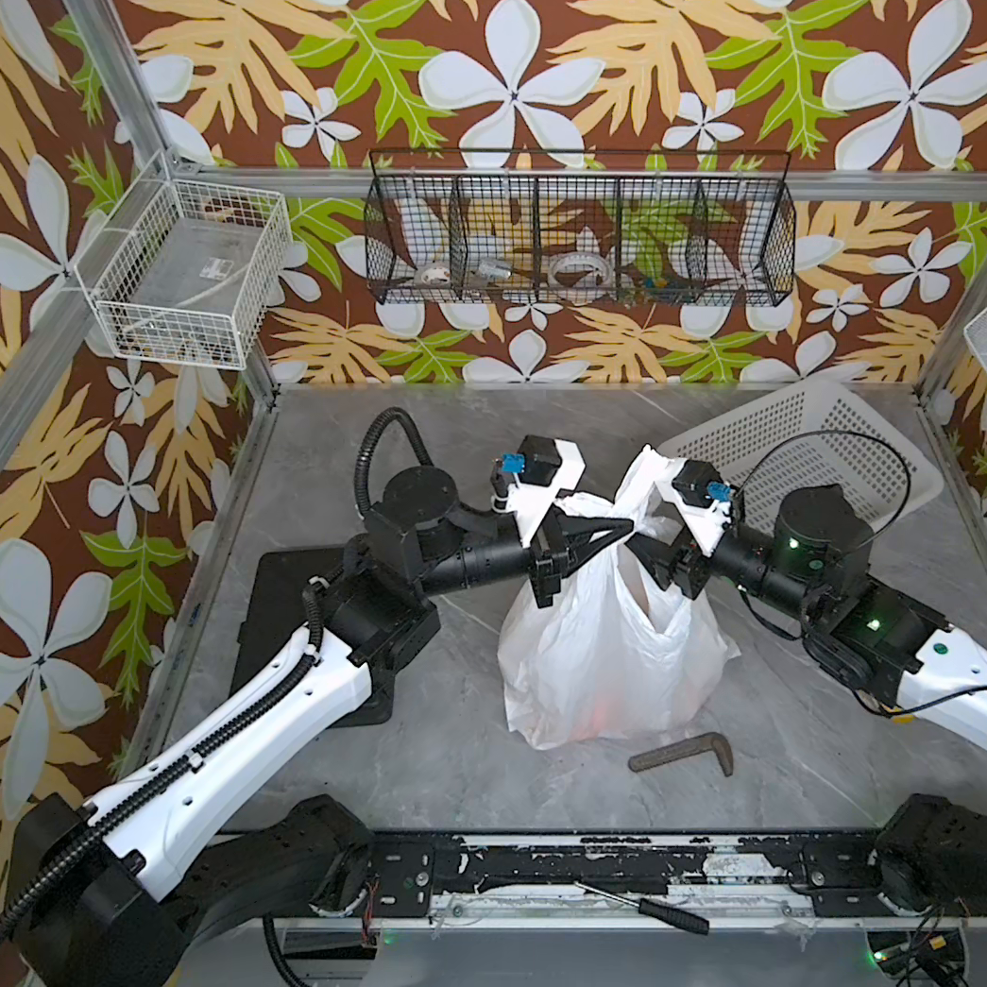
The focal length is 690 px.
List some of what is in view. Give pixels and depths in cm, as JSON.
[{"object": "black wire basket", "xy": [492, 225], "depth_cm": 100.9}, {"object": "black base mounting rail", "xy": [842, 860], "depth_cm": 77.6}]
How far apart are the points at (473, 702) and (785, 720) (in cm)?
39.4
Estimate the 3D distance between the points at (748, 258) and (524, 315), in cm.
36.7
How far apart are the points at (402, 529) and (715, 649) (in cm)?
40.9
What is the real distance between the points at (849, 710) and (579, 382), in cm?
68.9
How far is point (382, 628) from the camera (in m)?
0.530
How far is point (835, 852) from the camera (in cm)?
77.9
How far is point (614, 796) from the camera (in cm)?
81.3
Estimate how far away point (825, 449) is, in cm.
112.6
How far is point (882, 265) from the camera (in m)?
1.076
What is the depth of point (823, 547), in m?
0.528
